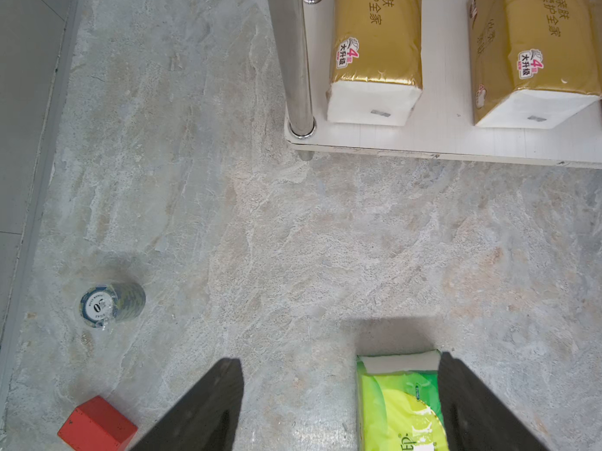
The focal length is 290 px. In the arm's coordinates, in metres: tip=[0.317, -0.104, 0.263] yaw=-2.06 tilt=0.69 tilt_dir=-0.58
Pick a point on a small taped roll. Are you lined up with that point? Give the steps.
Small taped roll: at (111, 304)
Spot straight below the gripper: (327, 300)
Offset right in the image ≈ -0.215 m
Offset up in the image ≈ 0.001 m
Image right, in the arm's axes = (cos(yaw), sin(yaw)) = (cos(-2.06), sin(-2.06)) = (-0.470, -0.883)
Image up, in the arm's axes = (-sin(yaw), cos(yaw)) = (0.883, -0.470)
Move = offset right × image right + offset up × image up = -0.215 × (-0.470, -0.883) + 0.001 × (0.883, -0.470) = (0.102, 0.189) m
Target = tip + move = (0.317, -0.104) + (0.102, 0.189) = (0.419, 0.085) m
Length of the move = √(0.102² + 0.189²) = 0.215 m
Lined up (within 0.02 m)? 0.215 ≥ 0.02, so no
